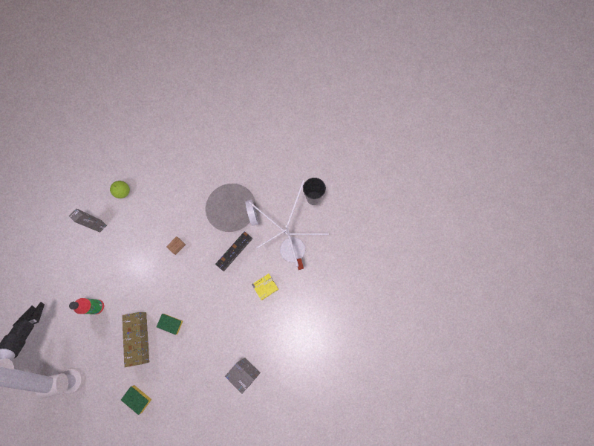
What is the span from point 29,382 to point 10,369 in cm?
8.8

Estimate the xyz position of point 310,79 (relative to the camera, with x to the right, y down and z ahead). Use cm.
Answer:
(6.9, -71.8, 180.9)

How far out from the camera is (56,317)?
5.098ft

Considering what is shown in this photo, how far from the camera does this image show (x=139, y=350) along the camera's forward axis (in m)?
1.441

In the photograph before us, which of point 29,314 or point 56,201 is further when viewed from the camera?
point 56,201

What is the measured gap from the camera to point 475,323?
1486 millimetres

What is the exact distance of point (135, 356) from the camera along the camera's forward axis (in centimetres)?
143.6

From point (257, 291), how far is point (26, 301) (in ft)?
3.324

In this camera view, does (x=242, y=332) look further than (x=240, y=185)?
No

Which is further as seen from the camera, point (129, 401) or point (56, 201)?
point (56, 201)

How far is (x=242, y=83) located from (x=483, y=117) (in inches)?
46.53

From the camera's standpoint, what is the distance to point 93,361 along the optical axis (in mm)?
1502

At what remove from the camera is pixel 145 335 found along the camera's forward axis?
4.928 feet

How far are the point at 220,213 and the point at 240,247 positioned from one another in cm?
19.4

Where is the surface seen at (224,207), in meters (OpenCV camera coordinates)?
(-0.329, -0.069, 1.648)

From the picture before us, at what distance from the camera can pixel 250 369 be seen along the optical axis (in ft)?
4.558

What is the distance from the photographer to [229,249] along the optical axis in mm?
1565
